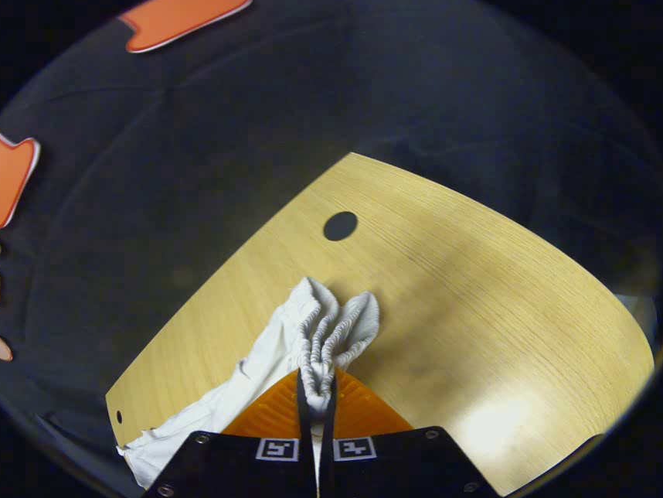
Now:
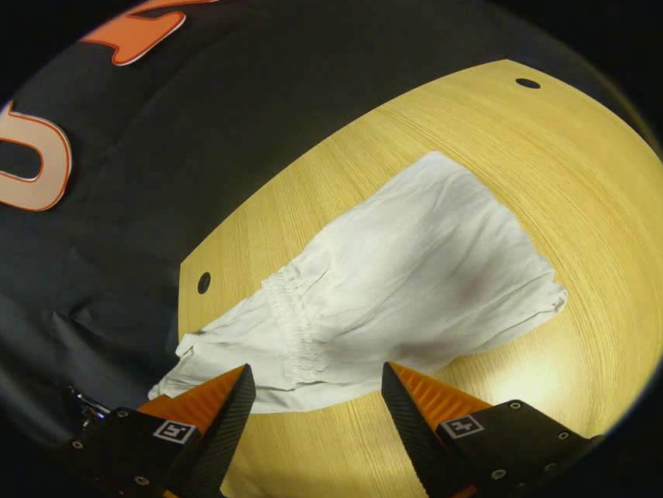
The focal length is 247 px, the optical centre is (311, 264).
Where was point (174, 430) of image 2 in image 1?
on the gripper
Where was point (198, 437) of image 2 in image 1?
on the gripper
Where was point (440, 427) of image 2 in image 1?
on the gripper
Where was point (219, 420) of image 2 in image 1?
on the gripper
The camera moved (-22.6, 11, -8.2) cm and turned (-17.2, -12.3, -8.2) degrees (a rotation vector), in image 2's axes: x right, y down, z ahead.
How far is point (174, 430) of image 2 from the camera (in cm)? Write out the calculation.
Match in image 1: it moves with the camera, so can't triangulate
Depth by eye ≈ 6.1 cm
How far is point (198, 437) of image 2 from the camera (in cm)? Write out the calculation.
Match in image 1: it moves with the camera, so can't triangulate
Depth by eye ≈ 6.3 cm
